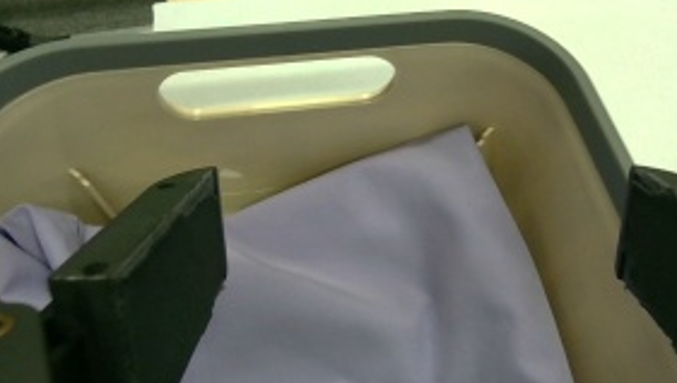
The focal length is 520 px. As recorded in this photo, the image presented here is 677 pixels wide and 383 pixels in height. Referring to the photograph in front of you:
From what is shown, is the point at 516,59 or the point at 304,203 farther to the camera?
the point at 304,203

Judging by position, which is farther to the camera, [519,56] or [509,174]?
[509,174]

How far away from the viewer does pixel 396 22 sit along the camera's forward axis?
17.1 centimetres

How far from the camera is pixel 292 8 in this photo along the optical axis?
0.30 metres

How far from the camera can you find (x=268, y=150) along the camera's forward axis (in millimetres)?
213

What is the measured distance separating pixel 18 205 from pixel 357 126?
0.12 m

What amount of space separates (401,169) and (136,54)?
10.2 cm

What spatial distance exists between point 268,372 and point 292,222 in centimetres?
5.5

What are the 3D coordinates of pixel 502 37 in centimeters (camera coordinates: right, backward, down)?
(5.6, -17.1, -5.2)

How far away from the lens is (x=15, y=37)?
1.15m

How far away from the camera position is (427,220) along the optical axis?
19.2 centimetres

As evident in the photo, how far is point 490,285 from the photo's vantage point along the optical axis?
17.2 centimetres

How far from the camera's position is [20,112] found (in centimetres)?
17.0

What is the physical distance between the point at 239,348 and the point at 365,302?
0.05 metres

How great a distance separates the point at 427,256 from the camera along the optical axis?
189 mm

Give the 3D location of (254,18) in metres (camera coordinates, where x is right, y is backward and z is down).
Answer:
(-0.048, -0.300, -0.100)

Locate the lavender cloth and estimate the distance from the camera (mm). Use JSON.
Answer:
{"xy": [389, 314], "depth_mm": 184}

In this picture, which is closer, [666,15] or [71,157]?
[71,157]
